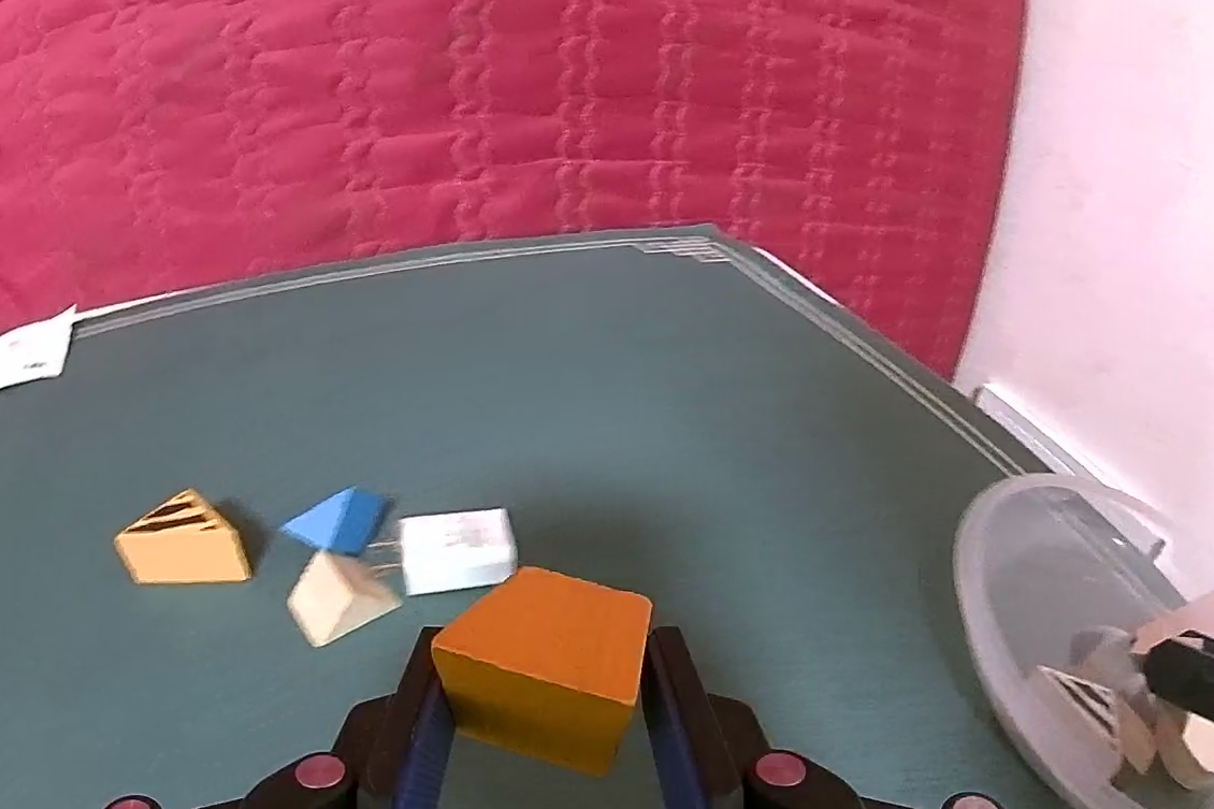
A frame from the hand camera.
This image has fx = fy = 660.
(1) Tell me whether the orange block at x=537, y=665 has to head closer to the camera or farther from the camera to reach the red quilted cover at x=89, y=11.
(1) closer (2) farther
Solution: 2
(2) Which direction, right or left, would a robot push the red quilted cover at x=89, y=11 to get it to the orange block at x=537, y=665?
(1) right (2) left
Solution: 1
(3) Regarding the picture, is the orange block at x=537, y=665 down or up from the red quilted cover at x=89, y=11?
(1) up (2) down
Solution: 2
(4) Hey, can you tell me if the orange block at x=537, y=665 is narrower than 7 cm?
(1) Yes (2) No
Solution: 1
